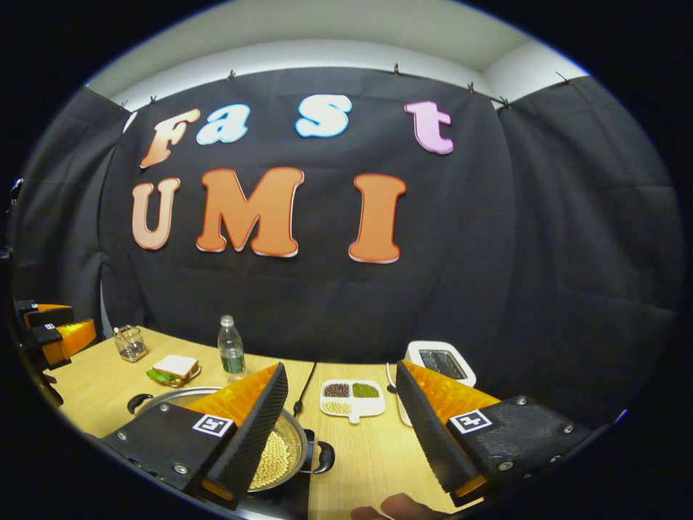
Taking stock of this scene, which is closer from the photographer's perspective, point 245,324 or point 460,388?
point 460,388

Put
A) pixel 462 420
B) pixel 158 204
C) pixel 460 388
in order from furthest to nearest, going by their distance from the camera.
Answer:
pixel 158 204 > pixel 460 388 > pixel 462 420

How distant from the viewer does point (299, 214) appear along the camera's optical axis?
0.630 metres

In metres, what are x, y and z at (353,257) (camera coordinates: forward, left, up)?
(0.649, -0.020, 0.009)

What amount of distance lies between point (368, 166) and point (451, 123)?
0.389 m

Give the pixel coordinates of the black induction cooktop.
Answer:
(290, 498)

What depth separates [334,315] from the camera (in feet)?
2.157

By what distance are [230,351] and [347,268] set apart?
0.386 m

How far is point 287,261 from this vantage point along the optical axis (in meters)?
0.639

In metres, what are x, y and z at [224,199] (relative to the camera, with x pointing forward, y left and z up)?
(0.613, 0.352, 0.210)

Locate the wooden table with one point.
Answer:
(373, 462)

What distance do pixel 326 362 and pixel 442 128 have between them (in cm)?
94.8

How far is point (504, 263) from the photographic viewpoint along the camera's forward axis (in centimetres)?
69.5

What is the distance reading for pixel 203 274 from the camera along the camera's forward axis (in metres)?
0.627

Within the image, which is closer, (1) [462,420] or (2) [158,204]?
(1) [462,420]

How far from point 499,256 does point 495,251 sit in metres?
0.023

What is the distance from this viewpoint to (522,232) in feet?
2.193

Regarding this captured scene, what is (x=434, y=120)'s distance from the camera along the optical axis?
633mm

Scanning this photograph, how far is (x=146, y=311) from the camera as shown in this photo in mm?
622

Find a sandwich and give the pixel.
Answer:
(172, 368)

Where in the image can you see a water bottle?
(229,348)
